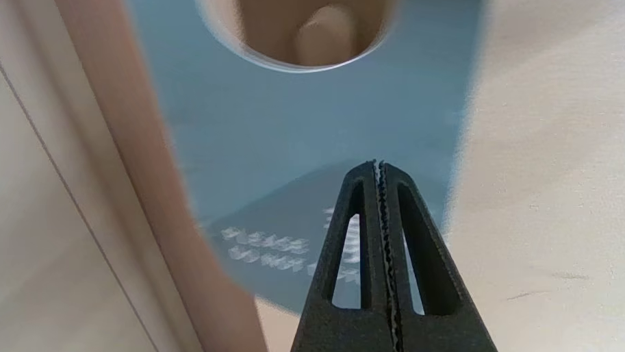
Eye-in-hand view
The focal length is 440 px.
[INFO] point (508,250)/point (572,177) farther from lens: Point (508,250)
[INFO] distance from camera to point (55,78): 54.2 centimetres
[INFO] point (36,5) distance from point (100,185): 22.5 centimetres
[INFO] distance camera to point (517,154): 18.3 centimetres
[INFO] farther from lens, point (36,5) or point (100,185): Point (100,185)
[INFO] range to point (546,253): 20.6 centimetres
[INFO] point (546,253) to point (572,177) dist: 4.5 centimetres
